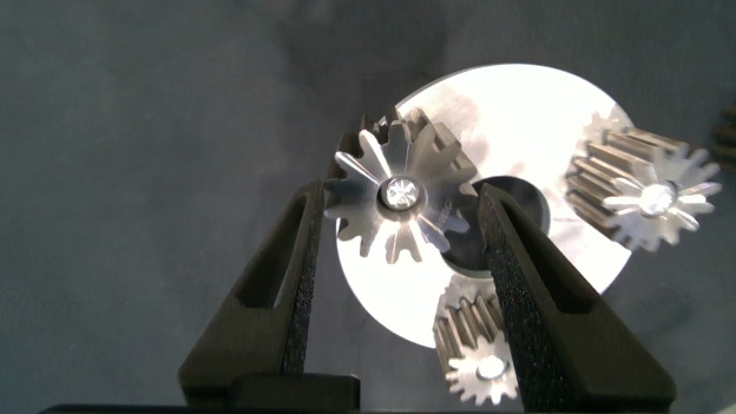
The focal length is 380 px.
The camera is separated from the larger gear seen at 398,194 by 4.8 in.
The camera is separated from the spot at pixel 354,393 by 2.4 in.
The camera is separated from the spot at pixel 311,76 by 5.7 in.
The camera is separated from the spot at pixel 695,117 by 6.3 in.
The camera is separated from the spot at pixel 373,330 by 7.6 in.
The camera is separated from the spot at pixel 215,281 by 6.9 in.
